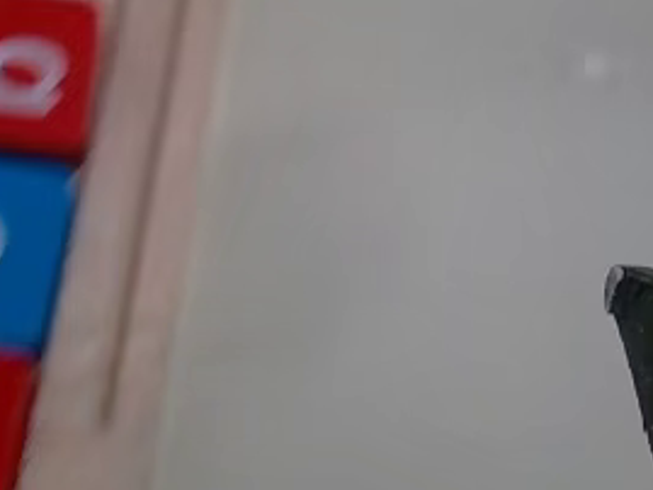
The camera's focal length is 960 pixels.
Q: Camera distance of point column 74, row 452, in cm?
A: about 13.4cm
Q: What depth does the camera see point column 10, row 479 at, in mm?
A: about 127mm
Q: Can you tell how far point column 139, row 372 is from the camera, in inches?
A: about 5.6in
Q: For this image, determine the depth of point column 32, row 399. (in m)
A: about 0.133m
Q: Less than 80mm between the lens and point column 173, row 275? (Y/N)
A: N
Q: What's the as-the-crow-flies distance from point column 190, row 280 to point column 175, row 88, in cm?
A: about 3.5cm
